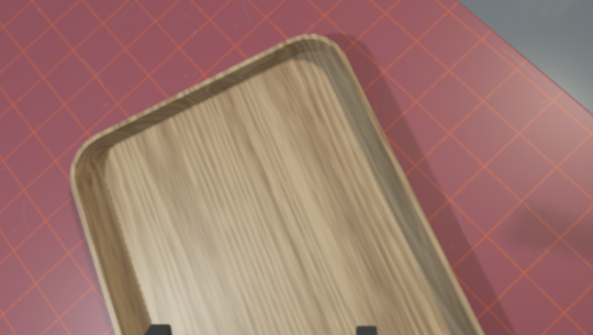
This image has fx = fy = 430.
Calculate the distance from pixel (58,26) to the tray at (277,253). (in millimeters) Answer: 283
Guess how far the tray at (277,253) is from the lens. (in millimeters) Answer: 319
Tell me the distance from the viewpoint to pixel (73,316). (in millimeters) Answer: 353
Pixel (317,280) is how far from pixel (522,271), in millimeters? Answer: 141
